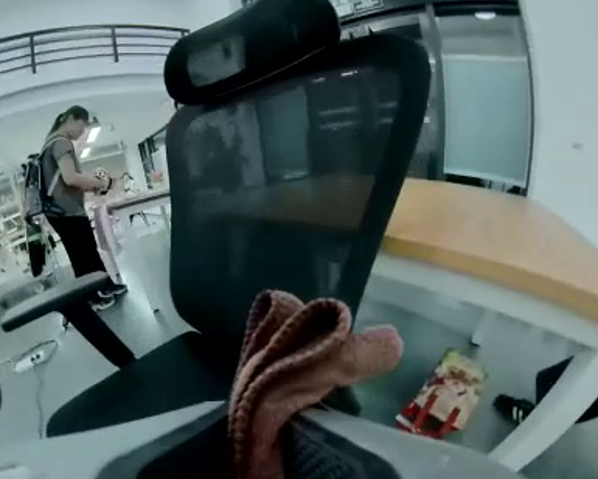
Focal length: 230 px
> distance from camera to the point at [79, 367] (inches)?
33.0 inches
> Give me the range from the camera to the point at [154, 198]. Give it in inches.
49.1 inches
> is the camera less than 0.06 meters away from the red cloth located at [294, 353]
no
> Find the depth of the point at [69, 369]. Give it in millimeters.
813 millimeters
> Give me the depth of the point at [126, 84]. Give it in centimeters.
267.8 centimeters
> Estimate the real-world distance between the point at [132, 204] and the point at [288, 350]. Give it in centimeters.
143.3 centimeters
